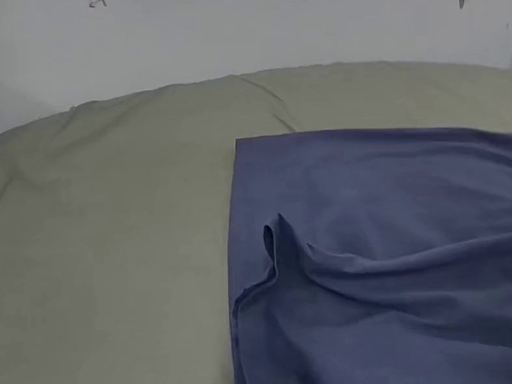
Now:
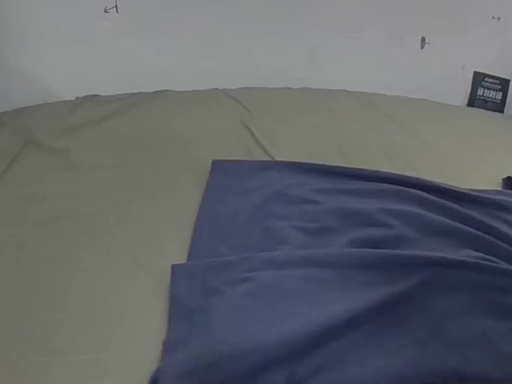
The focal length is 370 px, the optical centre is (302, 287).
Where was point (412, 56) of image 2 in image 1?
[449, 17]
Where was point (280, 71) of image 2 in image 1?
[303, 48]
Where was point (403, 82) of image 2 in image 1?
[444, 47]
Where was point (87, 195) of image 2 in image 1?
[81, 258]
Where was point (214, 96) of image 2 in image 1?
[232, 86]
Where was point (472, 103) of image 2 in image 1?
out of view
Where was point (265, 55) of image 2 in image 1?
[284, 31]
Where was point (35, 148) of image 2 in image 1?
[20, 184]
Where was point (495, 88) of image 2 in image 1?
out of view
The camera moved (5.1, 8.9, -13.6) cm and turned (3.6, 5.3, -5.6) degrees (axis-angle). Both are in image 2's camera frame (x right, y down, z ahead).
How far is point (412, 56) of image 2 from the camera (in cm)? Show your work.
Same point in image 1: (449, 17)
Lens distortion: too large to triangulate
Depth ~ 103.5 cm
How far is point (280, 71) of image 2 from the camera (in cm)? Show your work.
Same point in image 1: (303, 48)
Lens distortion: too large to triangulate
Depth ~ 102.4 cm
